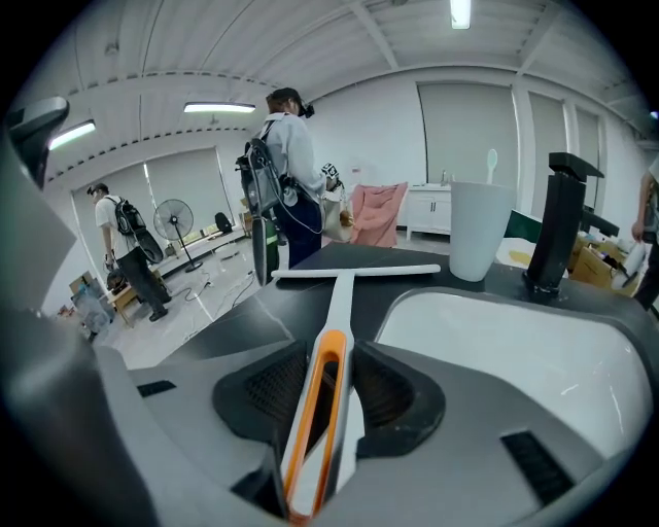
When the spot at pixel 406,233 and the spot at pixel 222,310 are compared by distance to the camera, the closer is the spot at pixel 222,310.
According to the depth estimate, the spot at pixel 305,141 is 62 centimeters from the camera.
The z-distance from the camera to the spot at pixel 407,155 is 197 centimeters.
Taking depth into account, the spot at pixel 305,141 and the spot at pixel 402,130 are 222 centimeters apart.
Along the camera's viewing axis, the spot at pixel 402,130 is 180 centimeters out.
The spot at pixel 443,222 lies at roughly 175 centimeters from the camera.
